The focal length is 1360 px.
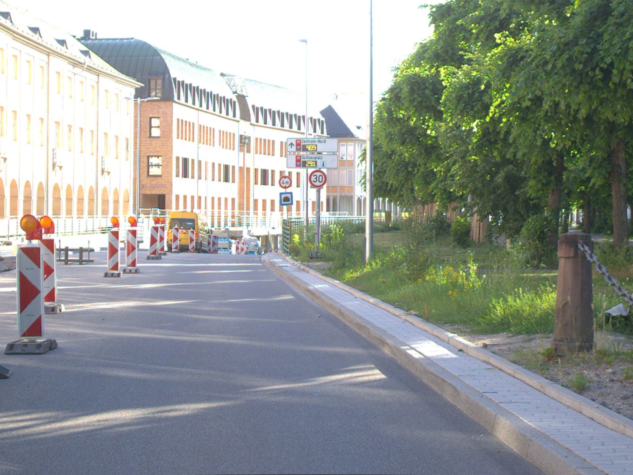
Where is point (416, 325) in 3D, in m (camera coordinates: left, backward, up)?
(-1.23, -16.75, -1.07)

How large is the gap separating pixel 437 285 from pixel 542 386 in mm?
9959

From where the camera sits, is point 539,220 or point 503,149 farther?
point 539,220

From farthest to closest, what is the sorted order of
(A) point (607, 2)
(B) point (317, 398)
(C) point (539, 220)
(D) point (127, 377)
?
(C) point (539, 220), (A) point (607, 2), (D) point (127, 377), (B) point (317, 398)

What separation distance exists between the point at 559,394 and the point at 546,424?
121cm

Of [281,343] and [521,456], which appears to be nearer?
[521,456]

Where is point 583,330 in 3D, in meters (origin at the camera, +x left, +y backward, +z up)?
(-2.30, -11.68, -0.80)

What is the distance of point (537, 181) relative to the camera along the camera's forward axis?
143ft

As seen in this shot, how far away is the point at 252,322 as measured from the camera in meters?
19.5

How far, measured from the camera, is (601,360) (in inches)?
456

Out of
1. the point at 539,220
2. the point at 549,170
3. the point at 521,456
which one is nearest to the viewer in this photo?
the point at 521,456

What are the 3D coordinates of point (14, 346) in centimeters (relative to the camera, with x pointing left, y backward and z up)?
(348, -1559, -125)

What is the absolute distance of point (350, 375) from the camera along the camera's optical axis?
12.9 m

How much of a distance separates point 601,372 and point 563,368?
1.53 ft

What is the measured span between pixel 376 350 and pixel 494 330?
1330 millimetres

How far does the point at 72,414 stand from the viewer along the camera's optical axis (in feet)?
34.5

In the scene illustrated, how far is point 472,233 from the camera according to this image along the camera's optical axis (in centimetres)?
5262

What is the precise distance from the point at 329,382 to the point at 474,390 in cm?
199

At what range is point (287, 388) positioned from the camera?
1190 cm

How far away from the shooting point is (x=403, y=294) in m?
20.9

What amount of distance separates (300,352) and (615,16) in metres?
10.7

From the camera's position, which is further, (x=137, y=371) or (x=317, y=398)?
(x=137, y=371)

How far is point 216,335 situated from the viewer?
56.9 feet
